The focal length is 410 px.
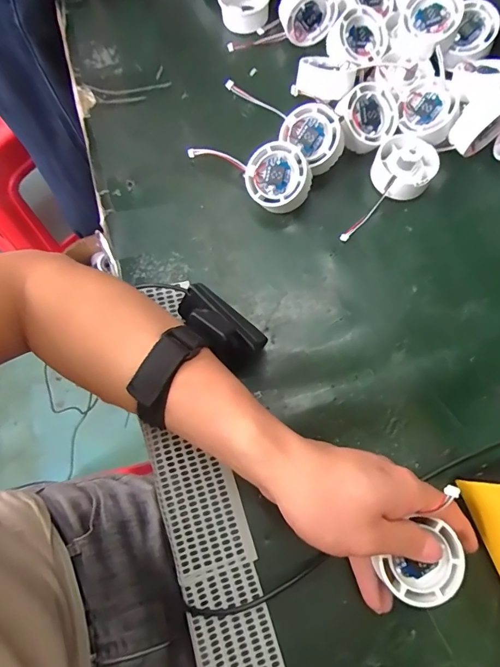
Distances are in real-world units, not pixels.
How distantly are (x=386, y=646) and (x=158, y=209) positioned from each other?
1.264 ft

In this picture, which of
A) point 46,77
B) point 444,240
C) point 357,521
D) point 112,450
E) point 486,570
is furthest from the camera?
point 112,450

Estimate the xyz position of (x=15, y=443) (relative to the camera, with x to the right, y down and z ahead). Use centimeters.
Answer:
(-61.0, 28.5, 107.4)

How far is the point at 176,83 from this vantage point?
1.414 feet

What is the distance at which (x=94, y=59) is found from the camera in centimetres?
44.1

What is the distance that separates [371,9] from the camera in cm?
40.9

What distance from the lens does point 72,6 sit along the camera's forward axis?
475mm

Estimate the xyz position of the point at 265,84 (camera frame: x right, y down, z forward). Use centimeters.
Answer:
(1.7, -27.4, 45.6)

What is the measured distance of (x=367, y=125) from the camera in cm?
37.9

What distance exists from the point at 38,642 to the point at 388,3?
655mm

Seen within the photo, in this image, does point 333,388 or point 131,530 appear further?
point 131,530

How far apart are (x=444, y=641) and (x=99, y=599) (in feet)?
1.049

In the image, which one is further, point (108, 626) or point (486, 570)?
point (108, 626)

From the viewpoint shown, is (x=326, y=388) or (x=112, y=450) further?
(x=112, y=450)

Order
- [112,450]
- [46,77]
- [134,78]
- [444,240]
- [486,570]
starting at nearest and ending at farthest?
[486,570] → [444,240] → [134,78] → [46,77] → [112,450]

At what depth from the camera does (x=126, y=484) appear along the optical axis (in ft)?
1.700

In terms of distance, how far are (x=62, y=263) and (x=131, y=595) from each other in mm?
335

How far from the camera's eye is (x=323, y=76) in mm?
393

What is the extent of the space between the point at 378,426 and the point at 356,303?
0.104 m

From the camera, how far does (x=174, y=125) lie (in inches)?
15.97

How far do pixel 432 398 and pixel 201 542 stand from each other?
205mm

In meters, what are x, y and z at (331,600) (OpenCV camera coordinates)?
(0.056, 0.185, 0.288)

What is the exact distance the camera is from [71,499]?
18.52 inches
